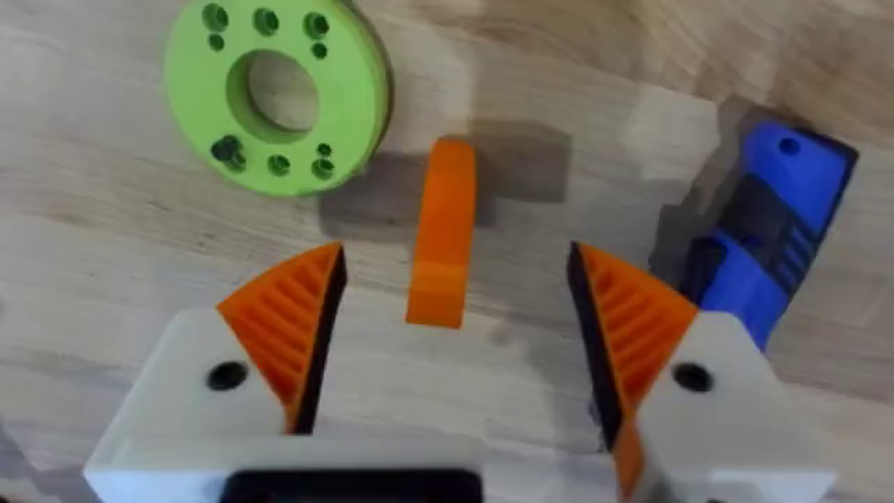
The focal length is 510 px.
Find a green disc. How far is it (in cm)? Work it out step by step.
Position in the image: (281, 161)
Edges: (169, 97), (387, 97)
Size in the image = 387 - 169 = 218 px
True size ~ 8.9 cm
Depth = focal length * true size / size in the image = 510 * 8.9 / 218 = 20.8 cm
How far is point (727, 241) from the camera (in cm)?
22.3
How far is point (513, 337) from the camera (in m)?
0.288
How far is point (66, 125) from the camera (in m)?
0.235
